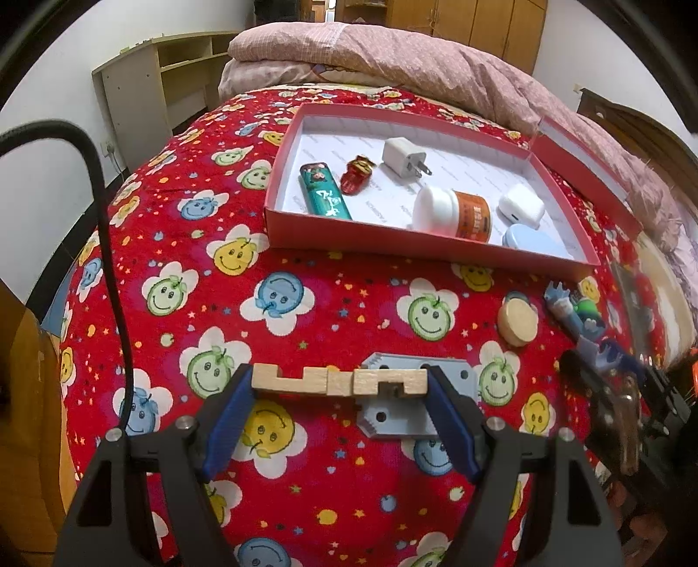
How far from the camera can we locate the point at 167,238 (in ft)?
0.525

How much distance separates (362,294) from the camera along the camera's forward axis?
152mm

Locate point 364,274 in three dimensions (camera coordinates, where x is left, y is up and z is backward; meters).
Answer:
(-0.016, 0.014, -0.158)

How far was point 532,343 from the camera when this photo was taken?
0.145 m

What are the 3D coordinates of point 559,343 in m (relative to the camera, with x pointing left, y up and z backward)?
(-0.165, -0.034, -0.146)

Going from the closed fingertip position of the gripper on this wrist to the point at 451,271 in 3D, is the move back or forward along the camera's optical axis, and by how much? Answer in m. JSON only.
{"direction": "forward", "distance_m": 0.035}

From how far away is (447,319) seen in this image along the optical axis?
5.84 inches

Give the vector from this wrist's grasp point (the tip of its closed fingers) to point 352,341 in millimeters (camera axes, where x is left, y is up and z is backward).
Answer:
(-8, 12, -9)

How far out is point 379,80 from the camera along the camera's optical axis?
0.520m

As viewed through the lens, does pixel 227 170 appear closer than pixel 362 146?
Yes

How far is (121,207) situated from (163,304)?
139mm

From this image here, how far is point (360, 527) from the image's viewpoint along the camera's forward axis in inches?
3.66

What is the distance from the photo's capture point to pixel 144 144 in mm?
877

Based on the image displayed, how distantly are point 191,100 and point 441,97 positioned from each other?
5.673ft

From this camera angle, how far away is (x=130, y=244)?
0.155m

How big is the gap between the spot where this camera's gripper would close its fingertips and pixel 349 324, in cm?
2.5

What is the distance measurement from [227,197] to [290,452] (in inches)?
6.97

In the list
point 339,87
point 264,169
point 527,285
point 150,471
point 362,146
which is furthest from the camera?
point 339,87

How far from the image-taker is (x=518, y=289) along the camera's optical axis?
0.165 meters

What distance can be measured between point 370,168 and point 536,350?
182 mm

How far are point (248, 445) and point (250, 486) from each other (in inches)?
0.87

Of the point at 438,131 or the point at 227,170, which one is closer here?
the point at 227,170

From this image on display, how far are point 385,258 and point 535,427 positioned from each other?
14.8cm

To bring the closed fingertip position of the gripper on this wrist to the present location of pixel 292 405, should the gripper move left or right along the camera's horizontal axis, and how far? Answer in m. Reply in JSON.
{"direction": "left", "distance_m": 0.022}

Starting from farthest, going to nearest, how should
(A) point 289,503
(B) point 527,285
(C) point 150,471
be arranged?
(B) point 527,285
(A) point 289,503
(C) point 150,471

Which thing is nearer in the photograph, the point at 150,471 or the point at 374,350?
the point at 150,471

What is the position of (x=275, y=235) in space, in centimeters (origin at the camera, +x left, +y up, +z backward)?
(3.7, 3.7, -15.3)
